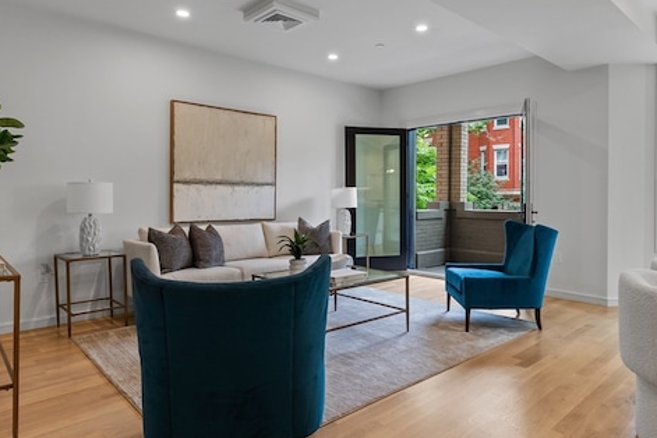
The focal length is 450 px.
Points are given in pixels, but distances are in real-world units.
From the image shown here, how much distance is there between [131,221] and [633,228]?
201 inches

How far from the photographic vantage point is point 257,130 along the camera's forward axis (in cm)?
531

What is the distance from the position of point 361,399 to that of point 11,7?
13.6 ft

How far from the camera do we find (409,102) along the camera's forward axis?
6.41 meters

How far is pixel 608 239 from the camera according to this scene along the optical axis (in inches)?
178

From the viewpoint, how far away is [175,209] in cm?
472

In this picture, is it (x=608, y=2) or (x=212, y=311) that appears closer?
(x=212, y=311)

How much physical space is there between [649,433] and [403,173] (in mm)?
4789

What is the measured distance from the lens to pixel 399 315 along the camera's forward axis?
4.17m

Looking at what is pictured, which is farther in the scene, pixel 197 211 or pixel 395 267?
pixel 395 267

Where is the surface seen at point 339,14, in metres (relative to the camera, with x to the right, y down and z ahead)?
(0.10, -1.81, 3.88)

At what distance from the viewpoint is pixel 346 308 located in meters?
4.45

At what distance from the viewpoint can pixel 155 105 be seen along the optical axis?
458 cm

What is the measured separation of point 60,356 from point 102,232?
1.32m

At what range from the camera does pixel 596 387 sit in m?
2.63

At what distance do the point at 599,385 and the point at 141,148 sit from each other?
170 inches

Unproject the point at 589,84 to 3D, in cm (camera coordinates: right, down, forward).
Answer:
(278, -143, 456)

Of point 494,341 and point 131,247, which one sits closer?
point 494,341

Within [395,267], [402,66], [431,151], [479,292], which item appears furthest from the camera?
[431,151]

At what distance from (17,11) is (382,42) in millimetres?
3278

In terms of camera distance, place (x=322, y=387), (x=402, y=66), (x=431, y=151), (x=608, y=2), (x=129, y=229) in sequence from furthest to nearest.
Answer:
(x=431, y=151) → (x=402, y=66) → (x=129, y=229) → (x=608, y=2) → (x=322, y=387)

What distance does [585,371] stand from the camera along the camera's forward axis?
2.86 metres

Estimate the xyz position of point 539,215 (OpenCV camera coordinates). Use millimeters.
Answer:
(2440, -43, 5047)
